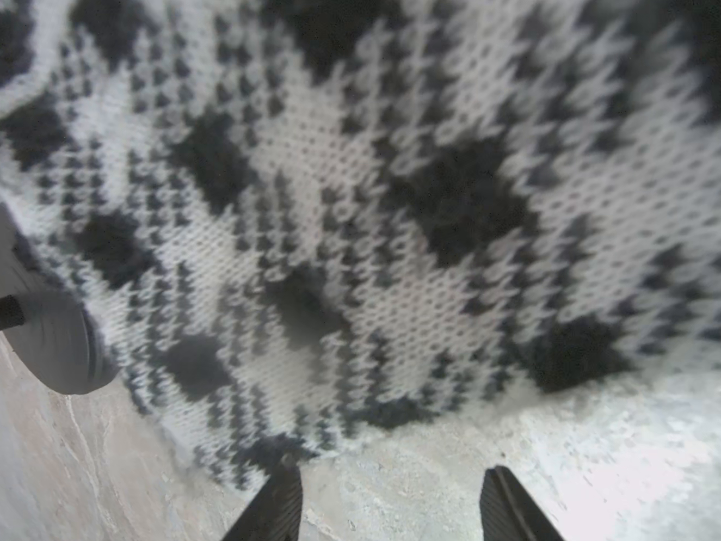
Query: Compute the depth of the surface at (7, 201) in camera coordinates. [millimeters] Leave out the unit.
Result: 126
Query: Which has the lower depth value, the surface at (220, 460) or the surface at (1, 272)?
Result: surface at (220, 460)
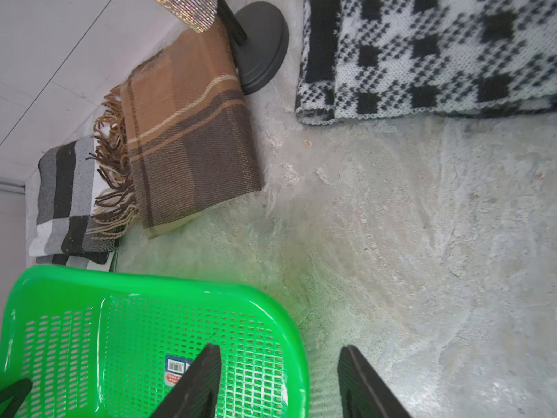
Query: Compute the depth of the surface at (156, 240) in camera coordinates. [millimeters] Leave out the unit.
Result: 394
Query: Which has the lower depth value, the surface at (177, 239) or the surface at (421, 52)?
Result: surface at (421, 52)
